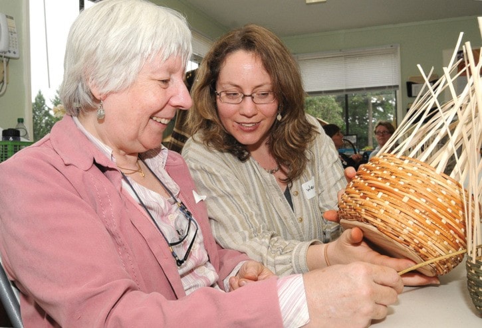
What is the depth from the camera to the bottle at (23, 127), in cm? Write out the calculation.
Edge pixels: (18, 117), (26, 140)
Real size across the line of sight ≈ 16.0 cm
Size in pixels = √((26 − 18)² + (140 − 117)²) = 24 px
Focal length ≈ 470 px
Distance from the camera = focal length × real size / size in pixels = 470 × 16.0 / 24 = 313.3 cm
